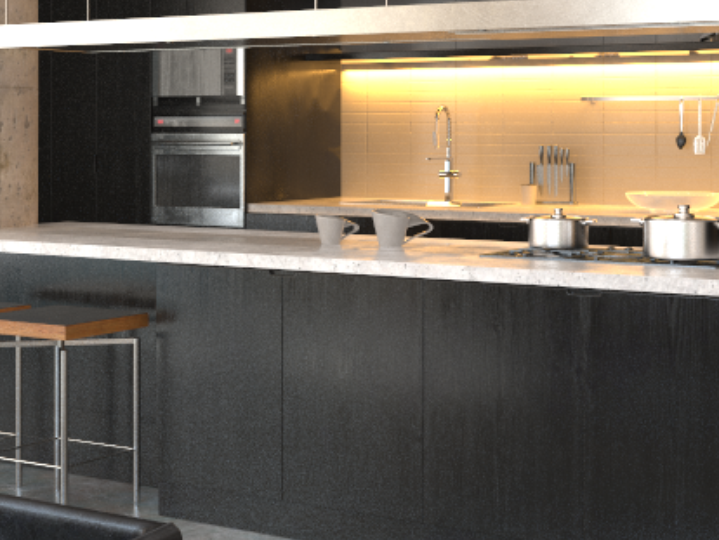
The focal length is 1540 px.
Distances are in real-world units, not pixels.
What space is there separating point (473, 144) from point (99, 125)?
87.7 inches

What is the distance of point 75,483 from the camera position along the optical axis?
6045 millimetres

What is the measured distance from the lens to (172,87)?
8849 millimetres

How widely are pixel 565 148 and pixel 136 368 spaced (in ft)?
12.3

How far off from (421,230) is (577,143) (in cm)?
119

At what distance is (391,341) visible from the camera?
4986mm

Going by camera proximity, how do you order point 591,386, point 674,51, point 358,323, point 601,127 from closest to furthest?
point 591,386, point 358,323, point 674,51, point 601,127

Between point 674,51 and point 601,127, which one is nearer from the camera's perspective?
point 674,51

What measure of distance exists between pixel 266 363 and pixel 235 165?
3.54 meters

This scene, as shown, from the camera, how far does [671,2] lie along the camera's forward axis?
4.63 m

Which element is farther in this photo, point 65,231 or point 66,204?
point 66,204

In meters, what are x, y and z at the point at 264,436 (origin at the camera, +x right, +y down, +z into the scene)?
(-0.32, 0.56, 5.28)

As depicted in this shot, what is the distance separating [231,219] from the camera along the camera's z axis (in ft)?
28.5

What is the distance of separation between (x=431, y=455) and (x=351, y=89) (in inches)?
188

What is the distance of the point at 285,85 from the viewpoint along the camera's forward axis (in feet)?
29.3

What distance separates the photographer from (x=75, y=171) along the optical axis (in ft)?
30.4

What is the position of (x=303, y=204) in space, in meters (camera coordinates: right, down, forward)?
(-0.32, -0.37, 8.64)

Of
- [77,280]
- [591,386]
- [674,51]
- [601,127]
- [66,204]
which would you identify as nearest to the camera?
[591,386]

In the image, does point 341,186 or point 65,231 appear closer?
point 65,231

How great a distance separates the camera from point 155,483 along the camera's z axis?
19.6 ft

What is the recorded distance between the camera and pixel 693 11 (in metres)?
4.59

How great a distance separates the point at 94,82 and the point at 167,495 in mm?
4186

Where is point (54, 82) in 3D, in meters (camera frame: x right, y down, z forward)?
(-1.87, -1.15, 9.32)
